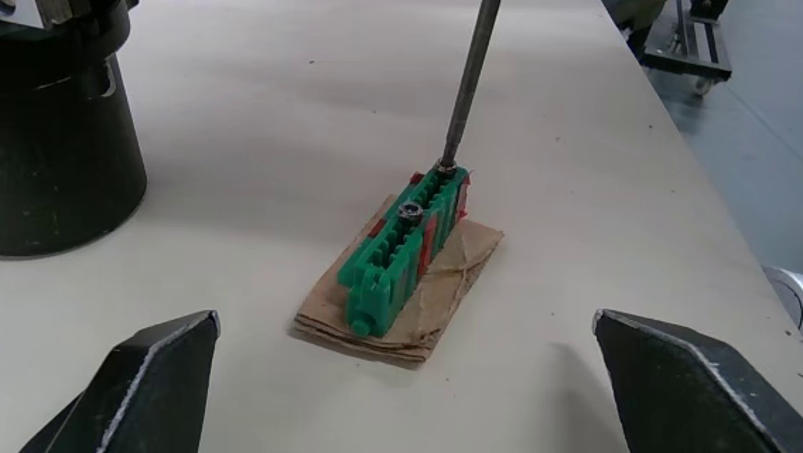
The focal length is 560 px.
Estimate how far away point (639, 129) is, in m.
0.17
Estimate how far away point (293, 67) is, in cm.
18.6
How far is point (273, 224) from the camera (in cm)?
13.0
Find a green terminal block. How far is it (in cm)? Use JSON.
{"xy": [382, 273], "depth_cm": 10.1}
